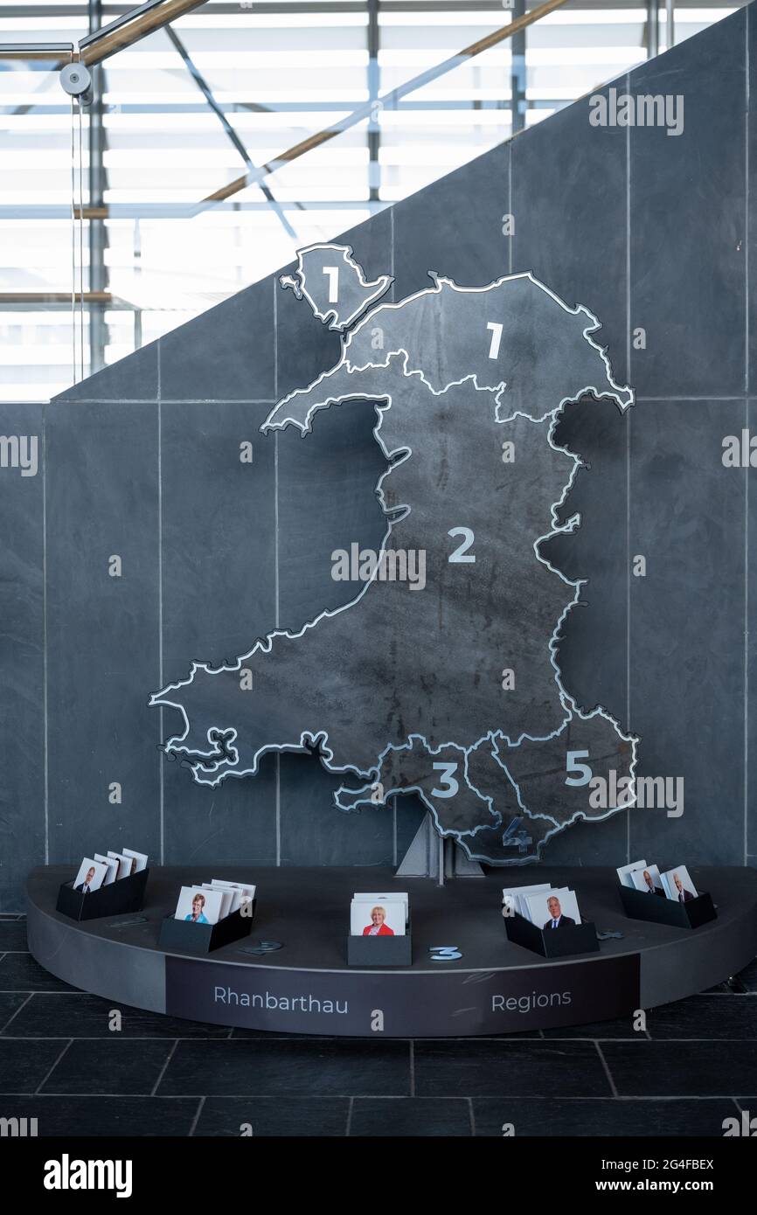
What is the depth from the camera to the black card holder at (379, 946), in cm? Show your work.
Edges: (347, 952), (412, 947)
Real span across the line of sight ≈ 24.4 cm
Apparent span = √((412 − 347)² + (952 − 947)²) = 65 px
Focal length ≈ 1080 px
Distance from the camera = focal length × real span ÷ apparent span = 1080 × 24.4 ÷ 65 = 405.4 cm
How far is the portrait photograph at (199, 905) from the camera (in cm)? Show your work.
Edges: (177, 901), (222, 909)
Real span across the line of sight ≈ 17.9 cm
Apparent span = √((222 − 177)² + (909 − 901)²) = 46 px
Distance from the camera = focal length × real span ÷ apparent span = 1080 × 17.9 ÷ 46 = 420.3 cm
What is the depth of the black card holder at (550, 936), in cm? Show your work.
Edges: (506, 934), (598, 940)
Real span across the line of sight ≈ 35.6 cm
Apparent span = √((598 − 506)² + (940 − 934)²) = 92 px
Distance from the camera = focal length × real span ÷ apparent span = 1080 × 35.6 ÷ 92 = 417.9 cm
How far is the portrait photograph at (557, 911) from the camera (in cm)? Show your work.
Edges: (527, 907), (579, 907)
Real span across the line of sight ≈ 20.2 cm
Apparent span = 579 − 527 = 52 px
Distance from the camera = focal length × real span ÷ apparent span = 1080 × 20.2 ÷ 52 = 419.5 cm
